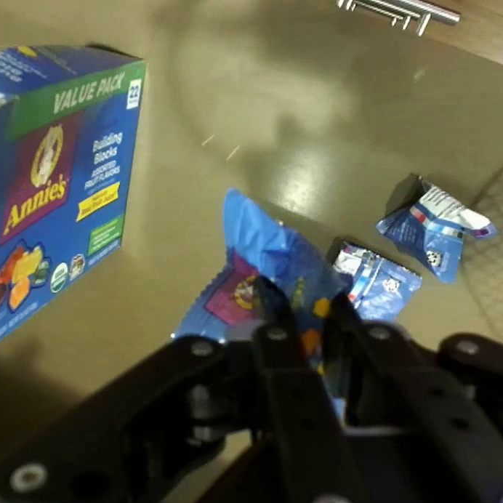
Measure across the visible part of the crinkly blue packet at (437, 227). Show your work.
True span: about 5.1 cm
Endpoints: (413, 256), (459, 201)
Apparent span = sqrt((459 - 413)^2 + (256 - 201)^2) = 72 px
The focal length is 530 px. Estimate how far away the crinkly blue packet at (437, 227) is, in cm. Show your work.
Depth = focal length * true span / apparent span = 530 * 5.1 / 72 = 37.5 cm
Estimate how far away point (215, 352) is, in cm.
12.0
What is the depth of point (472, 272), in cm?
42.8
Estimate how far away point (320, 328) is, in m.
0.157
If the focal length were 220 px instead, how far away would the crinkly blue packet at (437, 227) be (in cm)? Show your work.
Depth = focal length * true span / apparent span = 220 * 5.1 / 72 = 15.6 cm
